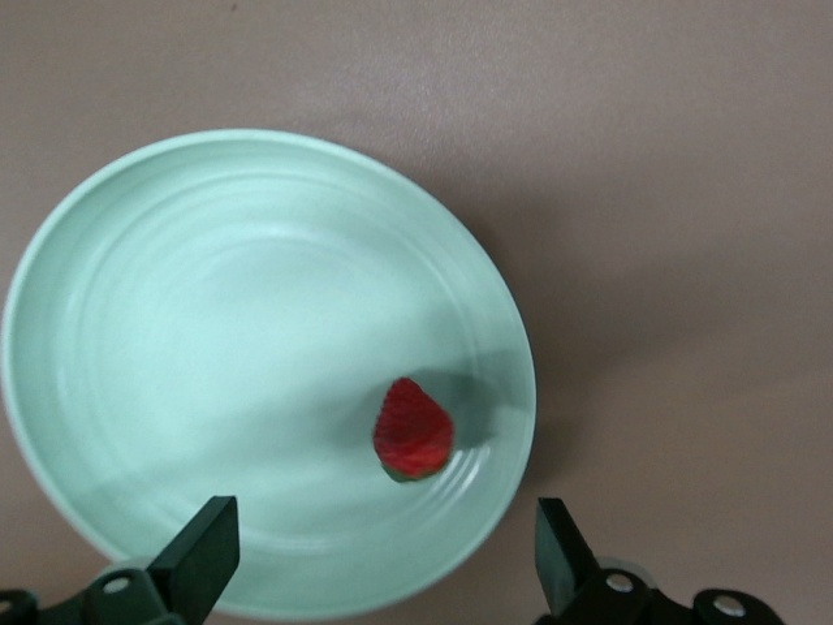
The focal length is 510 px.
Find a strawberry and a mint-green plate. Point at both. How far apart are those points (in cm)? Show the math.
Strawberry: pixel (414, 430), depth ≈ 18.6 cm
Mint-green plate: pixel (221, 305), depth ≈ 19.6 cm
Gap across the image ≈ 8.8 cm
Depth gap = 19.6 − 18.6 = 1.0 cm
Total distance = √(gap across the image² + depth gap²) = √(8.8² + 1.0²) = 8.9 cm
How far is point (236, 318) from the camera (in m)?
0.197
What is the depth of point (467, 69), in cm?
17.7
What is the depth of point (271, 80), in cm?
17.9
